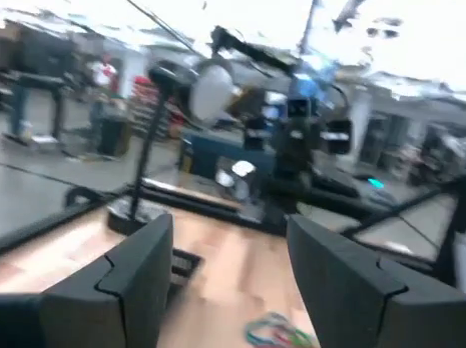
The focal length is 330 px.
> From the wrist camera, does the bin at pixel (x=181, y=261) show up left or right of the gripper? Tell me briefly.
For the bin at pixel (x=181, y=261), it's left.
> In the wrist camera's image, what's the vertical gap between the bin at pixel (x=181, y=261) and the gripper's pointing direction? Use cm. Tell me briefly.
Estimate: 19.9 cm down.
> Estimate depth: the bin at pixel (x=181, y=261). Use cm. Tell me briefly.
I'd say 42.4 cm.
